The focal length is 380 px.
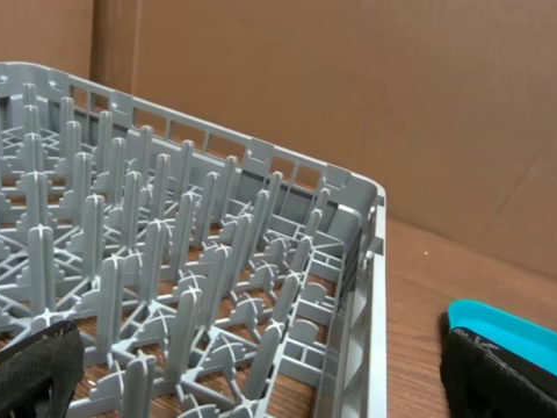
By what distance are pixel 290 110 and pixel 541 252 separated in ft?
1.44

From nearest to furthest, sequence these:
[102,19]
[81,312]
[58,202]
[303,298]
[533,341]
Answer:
[81,312] < [303,298] < [58,202] < [533,341] < [102,19]

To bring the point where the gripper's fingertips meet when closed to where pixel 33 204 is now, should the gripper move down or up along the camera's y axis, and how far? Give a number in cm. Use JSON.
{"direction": "up", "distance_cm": 3.7}

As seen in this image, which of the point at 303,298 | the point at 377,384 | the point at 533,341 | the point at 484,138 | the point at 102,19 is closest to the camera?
the point at 377,384

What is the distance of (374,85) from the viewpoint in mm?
558

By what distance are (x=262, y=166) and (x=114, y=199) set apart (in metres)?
0.17

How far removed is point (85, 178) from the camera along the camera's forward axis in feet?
1.13

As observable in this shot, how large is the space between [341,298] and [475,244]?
1.161 ft

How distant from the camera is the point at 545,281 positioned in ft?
1.86

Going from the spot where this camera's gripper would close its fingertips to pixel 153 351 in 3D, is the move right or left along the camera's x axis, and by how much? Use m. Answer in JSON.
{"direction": "left", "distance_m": 0.089}

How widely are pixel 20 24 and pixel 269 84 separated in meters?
0.40

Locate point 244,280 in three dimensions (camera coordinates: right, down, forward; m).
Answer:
(-0.034, 0.071, 0.372)

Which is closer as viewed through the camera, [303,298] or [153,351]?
[153,351]

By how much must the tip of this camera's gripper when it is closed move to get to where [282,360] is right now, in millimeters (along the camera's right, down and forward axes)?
(8, 83, 195)

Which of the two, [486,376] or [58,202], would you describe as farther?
[58,202]

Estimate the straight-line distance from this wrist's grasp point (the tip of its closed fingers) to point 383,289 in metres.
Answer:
0.18

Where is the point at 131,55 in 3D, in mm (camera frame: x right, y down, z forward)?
(-273, -286, 688)

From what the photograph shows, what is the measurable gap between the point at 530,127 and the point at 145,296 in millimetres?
526

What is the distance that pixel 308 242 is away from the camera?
30.5cm

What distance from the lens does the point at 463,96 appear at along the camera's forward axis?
525mm

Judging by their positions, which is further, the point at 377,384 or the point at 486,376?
the point at 377,384

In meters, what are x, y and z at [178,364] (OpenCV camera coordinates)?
(-0.064, 0.099, 0.237)

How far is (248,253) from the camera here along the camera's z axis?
0.38m

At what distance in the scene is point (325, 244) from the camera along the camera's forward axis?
1.513ft

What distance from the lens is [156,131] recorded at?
0.49 m

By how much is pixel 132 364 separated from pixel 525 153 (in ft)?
1.85

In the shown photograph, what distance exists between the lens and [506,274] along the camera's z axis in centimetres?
55.3
